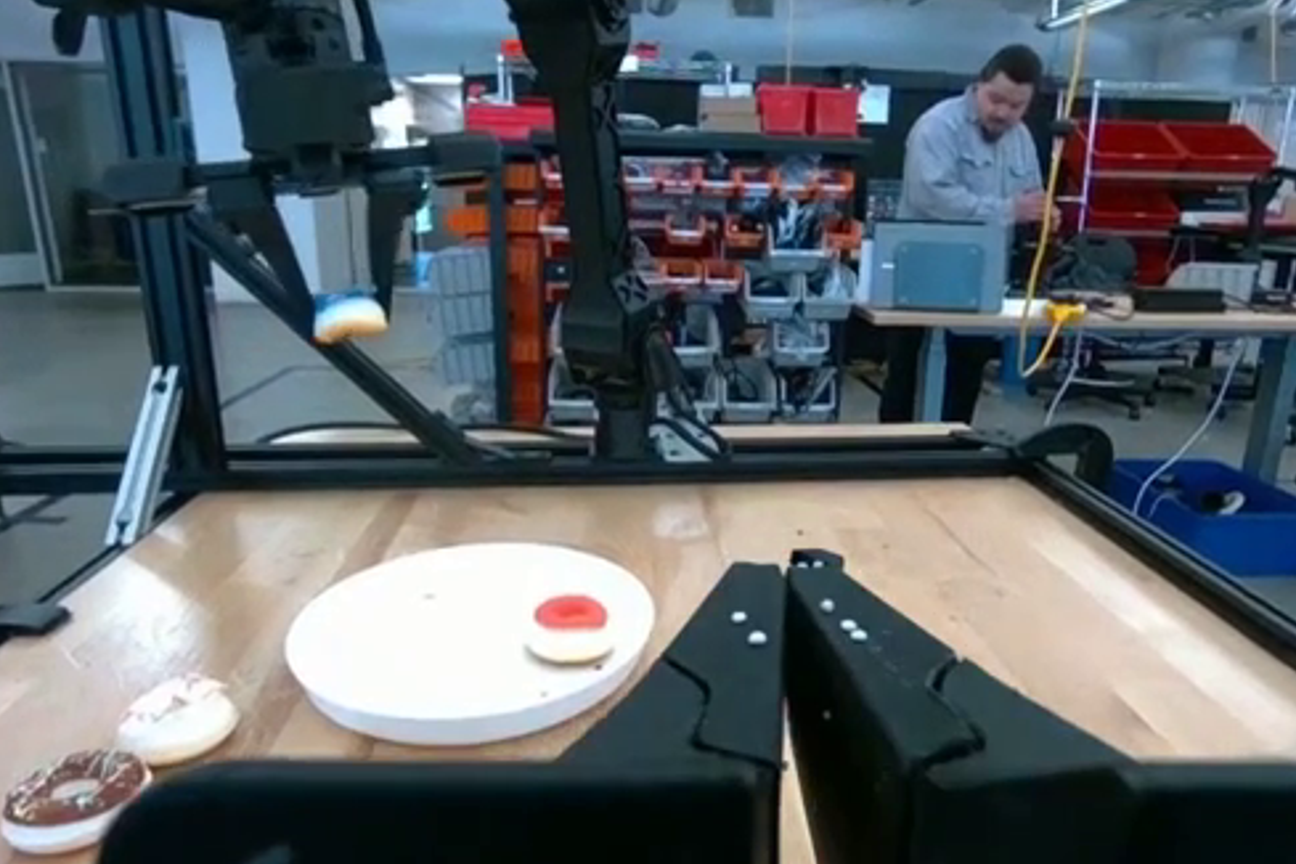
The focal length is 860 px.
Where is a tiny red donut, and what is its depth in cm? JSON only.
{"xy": [571, 613], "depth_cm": 46.7}
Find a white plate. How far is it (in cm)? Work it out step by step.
Pixel: (412, 661)
Opposite edges: (287, 644), (642, 644)
Apparent size = 642 − 287 = 355 px
Physical size ≈ 18.1 cm
Distance = focal length × physical size ÷ apparent size = 860 × 18.1 ÷ 355 = 43.8 cm
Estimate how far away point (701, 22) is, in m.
4.598
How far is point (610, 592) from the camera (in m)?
0.500
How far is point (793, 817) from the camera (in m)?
0.346
